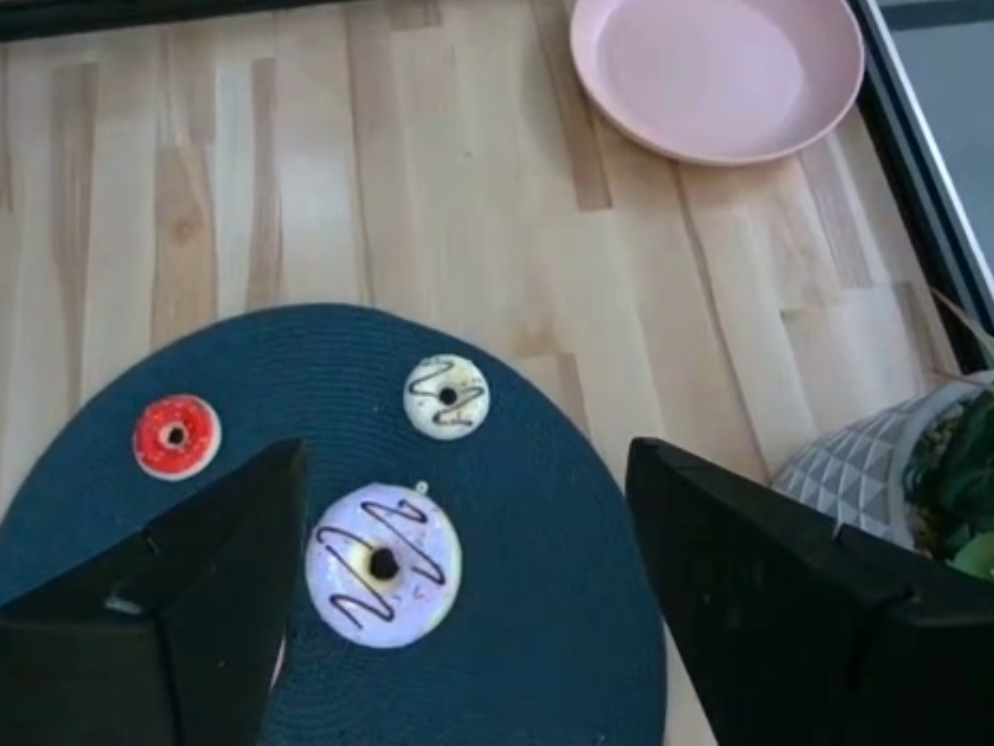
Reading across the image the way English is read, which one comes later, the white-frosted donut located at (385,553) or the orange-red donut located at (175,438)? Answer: The white-frosted donut.
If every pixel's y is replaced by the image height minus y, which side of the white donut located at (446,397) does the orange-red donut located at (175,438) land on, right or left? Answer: Left.
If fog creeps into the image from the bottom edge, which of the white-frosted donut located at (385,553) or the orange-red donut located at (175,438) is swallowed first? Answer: The white-frosted donut.
